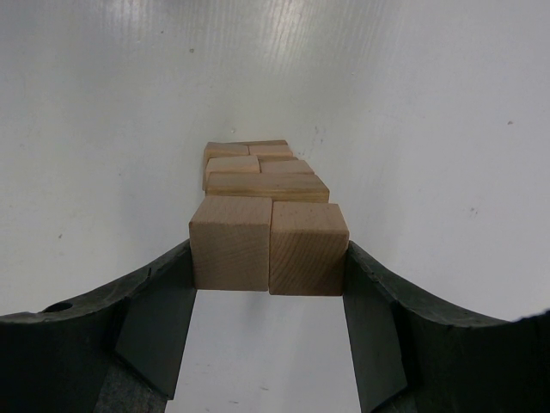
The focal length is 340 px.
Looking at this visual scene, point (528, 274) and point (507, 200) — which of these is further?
point (528, 274)

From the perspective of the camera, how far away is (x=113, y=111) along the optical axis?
0.818 feet

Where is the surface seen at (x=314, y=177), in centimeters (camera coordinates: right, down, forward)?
(1.7, -1.5, 18.2)

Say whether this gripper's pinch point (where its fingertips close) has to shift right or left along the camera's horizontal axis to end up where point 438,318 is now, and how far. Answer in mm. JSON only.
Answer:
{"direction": "right", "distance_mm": 36}

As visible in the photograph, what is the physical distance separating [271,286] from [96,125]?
199 millimetres

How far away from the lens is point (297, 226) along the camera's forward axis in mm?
132

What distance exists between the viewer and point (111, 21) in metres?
0.230

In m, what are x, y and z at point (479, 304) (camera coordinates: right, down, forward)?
(0.209, 0.105, 0.354)

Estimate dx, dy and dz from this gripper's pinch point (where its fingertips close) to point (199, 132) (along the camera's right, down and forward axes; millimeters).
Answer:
(-58, -74, 113)

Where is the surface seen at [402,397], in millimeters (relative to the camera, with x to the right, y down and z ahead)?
(26, 42, 73)

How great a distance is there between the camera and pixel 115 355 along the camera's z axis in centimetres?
7.4

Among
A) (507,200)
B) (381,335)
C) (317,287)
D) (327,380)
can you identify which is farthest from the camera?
(327,380)

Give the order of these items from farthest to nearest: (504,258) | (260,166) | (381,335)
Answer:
1. (504,258)
2. (260,166)
3. (381,335)

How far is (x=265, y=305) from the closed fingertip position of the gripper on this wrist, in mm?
191

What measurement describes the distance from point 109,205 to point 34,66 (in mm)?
110

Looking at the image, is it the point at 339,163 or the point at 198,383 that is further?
the point at 198,383

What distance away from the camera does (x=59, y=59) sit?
234 mm

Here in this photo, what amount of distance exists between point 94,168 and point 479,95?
0.317 metres

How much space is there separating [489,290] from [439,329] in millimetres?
360

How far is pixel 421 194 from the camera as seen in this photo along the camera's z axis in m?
0.302

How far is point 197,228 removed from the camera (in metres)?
0.130

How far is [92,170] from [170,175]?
6.0cm

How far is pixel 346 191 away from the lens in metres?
0.293

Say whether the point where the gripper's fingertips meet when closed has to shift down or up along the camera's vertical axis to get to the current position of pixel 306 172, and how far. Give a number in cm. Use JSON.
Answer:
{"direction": "up", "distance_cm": 3.6}

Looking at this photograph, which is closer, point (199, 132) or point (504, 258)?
point (199, 132)

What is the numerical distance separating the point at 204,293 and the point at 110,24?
0.226 m

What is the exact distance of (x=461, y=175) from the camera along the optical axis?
30.1 centimetres
